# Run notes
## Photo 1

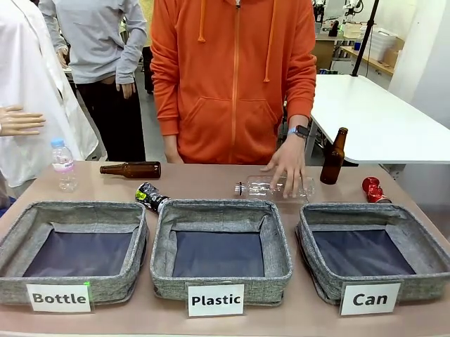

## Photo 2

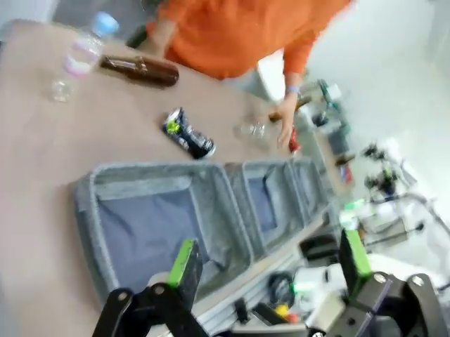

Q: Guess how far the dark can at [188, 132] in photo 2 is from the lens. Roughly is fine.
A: 54 centimeters
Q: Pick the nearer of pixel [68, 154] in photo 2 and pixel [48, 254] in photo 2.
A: pixel [48, 254] in photo 2
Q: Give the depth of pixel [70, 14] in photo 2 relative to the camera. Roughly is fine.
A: 138 centimeters
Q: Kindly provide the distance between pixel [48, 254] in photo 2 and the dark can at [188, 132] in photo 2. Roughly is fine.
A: 37 centimeters
